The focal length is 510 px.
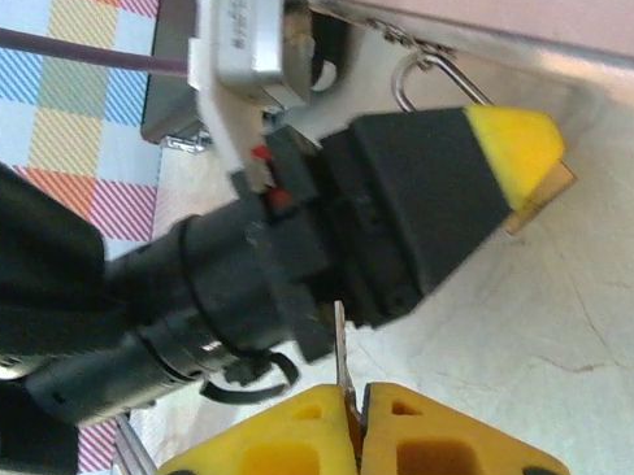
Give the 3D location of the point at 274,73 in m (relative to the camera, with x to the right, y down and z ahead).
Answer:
(-0.013, -0.053, 0.164)

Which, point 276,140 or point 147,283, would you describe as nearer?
point 276,140

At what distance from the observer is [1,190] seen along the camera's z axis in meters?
0.137

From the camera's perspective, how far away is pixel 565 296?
0.186m

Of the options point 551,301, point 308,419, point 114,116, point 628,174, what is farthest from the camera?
point 114,116

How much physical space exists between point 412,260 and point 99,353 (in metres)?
0.110

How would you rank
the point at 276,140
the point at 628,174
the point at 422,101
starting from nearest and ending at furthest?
1. the point at 276,140
2. the point at 628,174
3. the point at 422,101

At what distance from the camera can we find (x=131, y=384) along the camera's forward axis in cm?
18.1

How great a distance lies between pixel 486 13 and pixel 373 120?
0.046 metres

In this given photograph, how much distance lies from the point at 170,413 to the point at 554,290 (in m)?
0.495

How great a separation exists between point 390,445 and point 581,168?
15.5 cm

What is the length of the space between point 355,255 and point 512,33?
0.256 ft

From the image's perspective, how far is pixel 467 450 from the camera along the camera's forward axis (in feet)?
0.225

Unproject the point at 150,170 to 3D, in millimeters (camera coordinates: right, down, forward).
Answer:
(-260, -105, 813)

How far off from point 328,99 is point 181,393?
0.365 m

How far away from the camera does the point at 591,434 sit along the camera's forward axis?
6.78 inches

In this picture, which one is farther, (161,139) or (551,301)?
(161,139)

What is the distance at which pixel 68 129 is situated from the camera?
0.753m

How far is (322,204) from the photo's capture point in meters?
0.158

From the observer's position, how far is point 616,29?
0.091m

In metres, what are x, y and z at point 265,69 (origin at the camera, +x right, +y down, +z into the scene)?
(-0.016, -0.054, 0.163)

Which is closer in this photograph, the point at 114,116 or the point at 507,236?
the point at 507,236

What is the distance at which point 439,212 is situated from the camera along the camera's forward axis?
0.151 m
